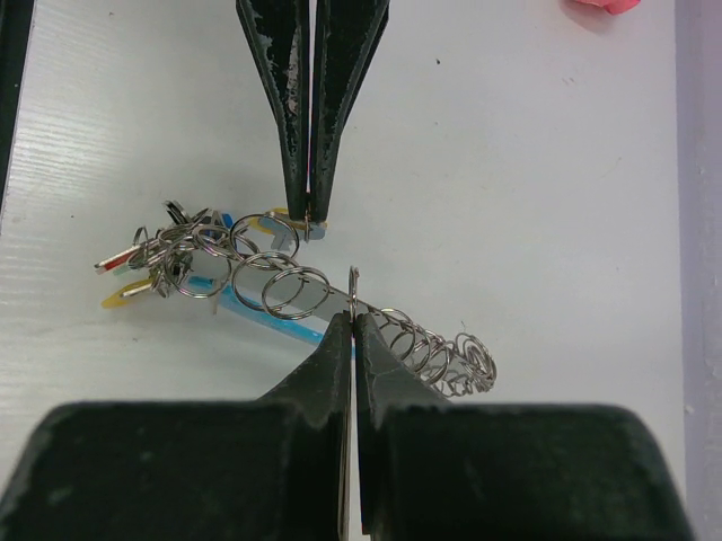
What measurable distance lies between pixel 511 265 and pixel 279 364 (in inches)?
9.12

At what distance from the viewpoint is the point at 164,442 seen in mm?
32

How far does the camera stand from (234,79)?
272 mm

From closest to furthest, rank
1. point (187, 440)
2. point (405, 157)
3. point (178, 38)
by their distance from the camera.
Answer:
point (187, 440) → point (178, 38) → point (405, 157)

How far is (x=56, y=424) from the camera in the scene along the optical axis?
1.31 inches

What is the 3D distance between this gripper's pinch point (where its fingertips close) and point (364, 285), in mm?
164

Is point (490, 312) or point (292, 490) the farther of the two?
point (490, 312)

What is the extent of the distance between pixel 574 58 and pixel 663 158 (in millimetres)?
205

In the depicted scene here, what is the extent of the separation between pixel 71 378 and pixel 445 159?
29.6cm

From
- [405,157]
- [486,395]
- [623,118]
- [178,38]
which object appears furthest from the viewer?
[623,118]

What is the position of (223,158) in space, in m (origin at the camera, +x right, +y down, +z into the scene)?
(-0.083, -0.069, 0.266)

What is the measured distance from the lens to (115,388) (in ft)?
0.748

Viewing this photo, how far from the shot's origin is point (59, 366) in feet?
0.708

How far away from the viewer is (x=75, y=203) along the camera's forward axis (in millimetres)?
224

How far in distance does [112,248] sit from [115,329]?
1.69 inches

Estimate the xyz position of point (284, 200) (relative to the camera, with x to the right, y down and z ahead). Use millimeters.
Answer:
(-49, -46, 285)

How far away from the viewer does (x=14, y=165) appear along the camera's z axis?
21.2 cm

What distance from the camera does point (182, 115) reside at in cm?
25.4

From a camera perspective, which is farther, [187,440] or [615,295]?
[615,295]

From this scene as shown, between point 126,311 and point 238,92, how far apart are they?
14.7 cm

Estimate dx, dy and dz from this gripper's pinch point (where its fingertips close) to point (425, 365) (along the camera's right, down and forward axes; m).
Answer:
(0.027, 0.020, 0.024)

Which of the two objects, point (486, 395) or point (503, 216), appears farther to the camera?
point (503, 216)

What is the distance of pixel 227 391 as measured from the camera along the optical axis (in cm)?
25.8

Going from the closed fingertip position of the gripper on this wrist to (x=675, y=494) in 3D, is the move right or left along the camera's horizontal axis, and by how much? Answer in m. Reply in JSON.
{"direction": "right", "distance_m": 0.024}

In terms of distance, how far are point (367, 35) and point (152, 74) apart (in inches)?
7.66

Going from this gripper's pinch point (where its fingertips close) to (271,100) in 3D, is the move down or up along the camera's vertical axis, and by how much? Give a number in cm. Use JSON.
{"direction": "up", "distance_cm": 6.2}

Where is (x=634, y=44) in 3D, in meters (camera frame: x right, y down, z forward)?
(0.343, -0.285, 0.545)
